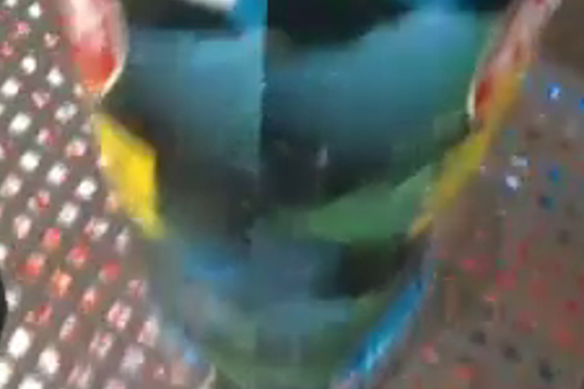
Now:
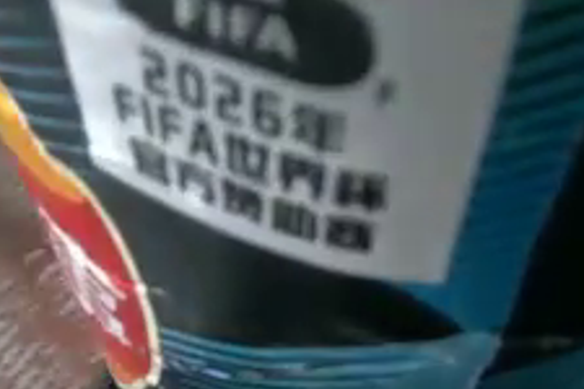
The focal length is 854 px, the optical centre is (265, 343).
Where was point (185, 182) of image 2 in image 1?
moved
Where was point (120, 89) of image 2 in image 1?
moved
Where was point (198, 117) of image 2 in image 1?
moved
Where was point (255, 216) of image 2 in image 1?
moved
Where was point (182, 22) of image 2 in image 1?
moved
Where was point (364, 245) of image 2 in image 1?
moved
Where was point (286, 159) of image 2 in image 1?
moved
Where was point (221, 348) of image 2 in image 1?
on the gripper
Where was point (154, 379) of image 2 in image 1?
on the gripper
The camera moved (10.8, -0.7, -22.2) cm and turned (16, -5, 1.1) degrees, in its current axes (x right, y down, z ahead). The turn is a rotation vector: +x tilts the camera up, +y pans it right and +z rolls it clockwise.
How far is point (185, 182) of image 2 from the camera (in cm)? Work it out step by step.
Same point in image 1: it moved, so can't triangulate
Depth ≈ 4.5 cm
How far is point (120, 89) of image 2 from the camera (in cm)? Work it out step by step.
Same point in image 1: it moved, so can't triangulate
Depth ≈ 4.2 cm
